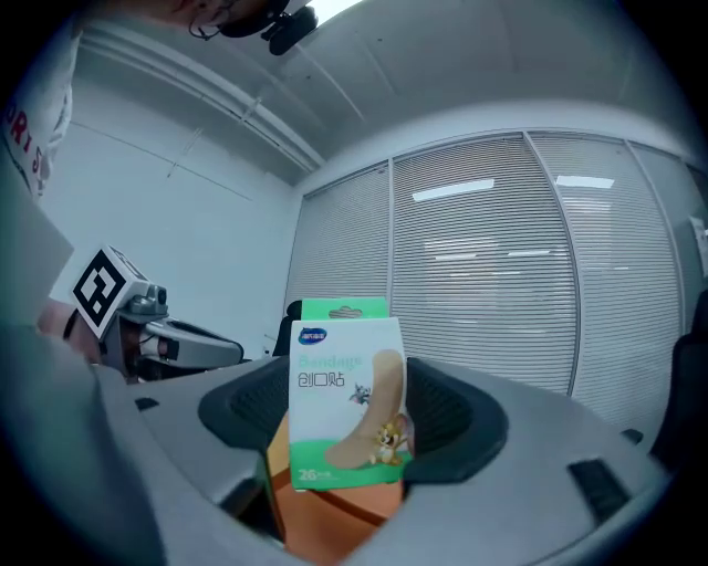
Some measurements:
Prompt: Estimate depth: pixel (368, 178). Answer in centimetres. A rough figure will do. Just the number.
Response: 137

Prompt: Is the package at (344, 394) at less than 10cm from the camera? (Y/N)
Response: Y

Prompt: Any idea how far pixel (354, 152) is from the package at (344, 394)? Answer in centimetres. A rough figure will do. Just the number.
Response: 207

